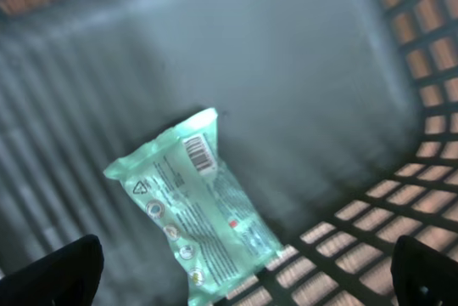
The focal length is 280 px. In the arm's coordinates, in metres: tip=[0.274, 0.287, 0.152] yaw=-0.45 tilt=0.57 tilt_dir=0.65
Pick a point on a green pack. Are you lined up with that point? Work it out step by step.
Green pack: at (178, 181)
Spot straight below the gripper: (200, 207)
Offset right in the image: about -0.016 m
Offset up in the image: about 0.019 m
Image right, in the arm's axes = (cos(yaw), sin(yaw)) = (cos(-0.45), sin(-0.45)) = (0.900, -0.435)
Image up, in the arm's axes = (-sin(yaw), cos(yaw)) = (0.435, 0.900)
Move = offset right * image right + offset up * image up = -0.016 * (0.900, -0.435) + 0.019 * (0.435, 0.900) = (-0.006, 0.024) m
Goal = tip + move = (0.274, 0.287) + (-0.006, 0.024) = (0.268, 0.311) m
Distance to move = sqrt((-0.006)^2 + 0.024^2) = 0.025 m
Lined up (within 0.02 m)? 0.025 >= 0.02, so no
